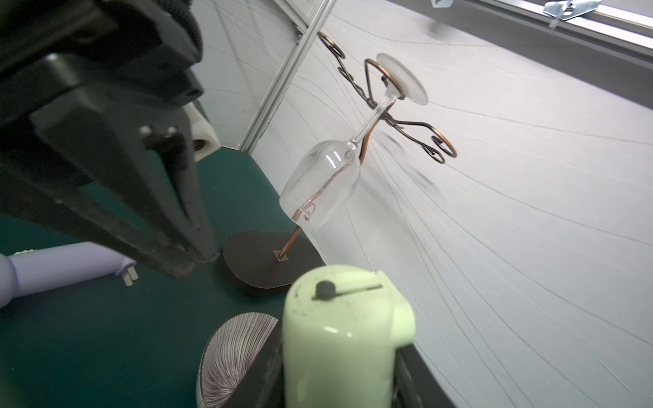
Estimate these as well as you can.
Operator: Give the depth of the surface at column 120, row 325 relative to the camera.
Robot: 9.3 inches
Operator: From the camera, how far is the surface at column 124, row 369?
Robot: 8.4 inches
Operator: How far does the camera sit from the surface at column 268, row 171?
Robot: 28.4 inches
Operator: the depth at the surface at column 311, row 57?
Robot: 25.9 inches
